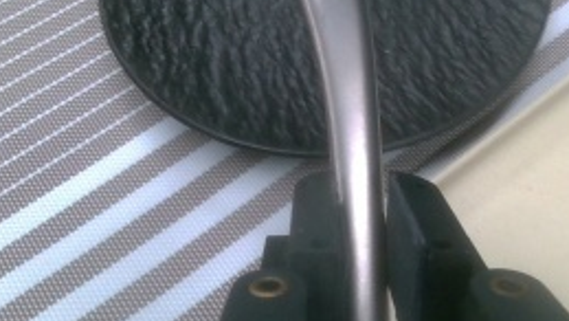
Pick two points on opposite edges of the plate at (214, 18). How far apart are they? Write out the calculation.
Real size ≈ 18.6 cm
Edge pixels: (108, 37), (539, 37)
Size in the image = 539 − 108 = 431 px
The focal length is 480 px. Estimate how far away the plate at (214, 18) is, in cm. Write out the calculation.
Depth = focal length × real size / size in the image = 480 × 18.6 / 431 = 20.7 cm
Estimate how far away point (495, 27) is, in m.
0.213
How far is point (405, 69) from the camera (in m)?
0.212
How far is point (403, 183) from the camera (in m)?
0.095
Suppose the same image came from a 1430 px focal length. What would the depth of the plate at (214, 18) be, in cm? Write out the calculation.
Depth = focal length × real size / size in the image = 1430 × 18.6 / 431 = 61.7 cm
